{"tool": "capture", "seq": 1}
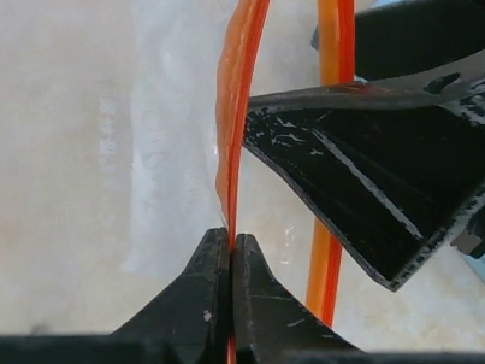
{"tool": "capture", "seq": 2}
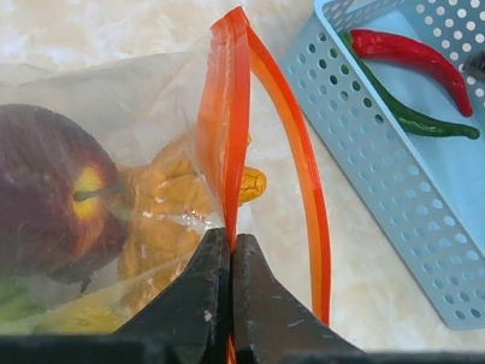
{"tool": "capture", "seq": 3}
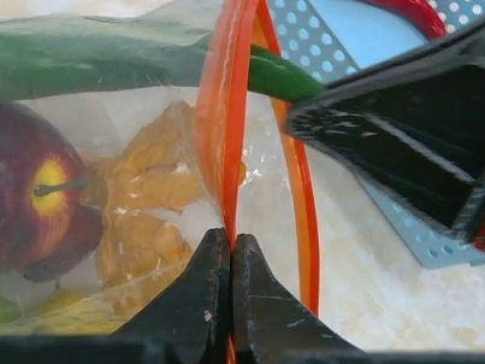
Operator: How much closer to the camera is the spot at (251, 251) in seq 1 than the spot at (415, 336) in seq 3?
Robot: 11.0 in.
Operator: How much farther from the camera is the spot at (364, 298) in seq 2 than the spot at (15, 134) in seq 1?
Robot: 2.4 in.
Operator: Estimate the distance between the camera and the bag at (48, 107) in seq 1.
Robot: Approximately 14.1 in.
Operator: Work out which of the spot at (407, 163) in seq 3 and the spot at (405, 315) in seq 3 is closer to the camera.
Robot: The spot at (407, 163) in seq 3.
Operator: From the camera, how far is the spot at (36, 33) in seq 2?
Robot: Approximately 14.5 in.
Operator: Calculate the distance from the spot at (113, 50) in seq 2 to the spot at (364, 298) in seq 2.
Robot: Approximately 10.7 in.
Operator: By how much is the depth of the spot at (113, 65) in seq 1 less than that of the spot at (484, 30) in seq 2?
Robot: 4.6 in.
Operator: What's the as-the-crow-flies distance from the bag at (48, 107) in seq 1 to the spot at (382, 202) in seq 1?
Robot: Approximately 10.9 in.
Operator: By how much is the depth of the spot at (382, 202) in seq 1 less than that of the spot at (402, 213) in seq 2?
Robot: 10.0 in.
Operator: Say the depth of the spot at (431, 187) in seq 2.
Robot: Approximately 14.7 in.
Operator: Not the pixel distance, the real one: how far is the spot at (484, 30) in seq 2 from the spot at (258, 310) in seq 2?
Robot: Approximately 19.5 in.
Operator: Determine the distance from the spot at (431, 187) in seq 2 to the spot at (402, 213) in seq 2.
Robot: Approximately 1.7 in.
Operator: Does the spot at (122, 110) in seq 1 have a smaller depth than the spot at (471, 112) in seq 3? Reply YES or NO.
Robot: NO.
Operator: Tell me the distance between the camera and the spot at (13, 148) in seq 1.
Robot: Approximately 13.7 in.
